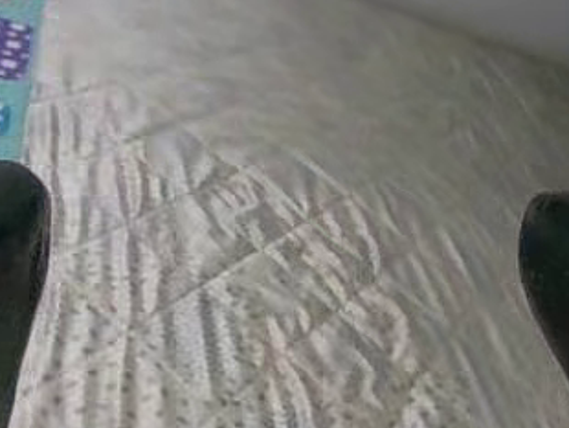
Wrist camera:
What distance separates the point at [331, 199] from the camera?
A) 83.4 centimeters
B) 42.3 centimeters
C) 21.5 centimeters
A
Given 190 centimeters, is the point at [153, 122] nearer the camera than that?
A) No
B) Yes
B
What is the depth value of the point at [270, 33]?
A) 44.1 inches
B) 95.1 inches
A
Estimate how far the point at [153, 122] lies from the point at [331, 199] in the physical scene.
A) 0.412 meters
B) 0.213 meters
B
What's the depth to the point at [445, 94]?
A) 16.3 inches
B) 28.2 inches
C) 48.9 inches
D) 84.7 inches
C
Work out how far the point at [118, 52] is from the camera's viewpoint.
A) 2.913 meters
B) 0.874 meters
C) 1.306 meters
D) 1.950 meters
B
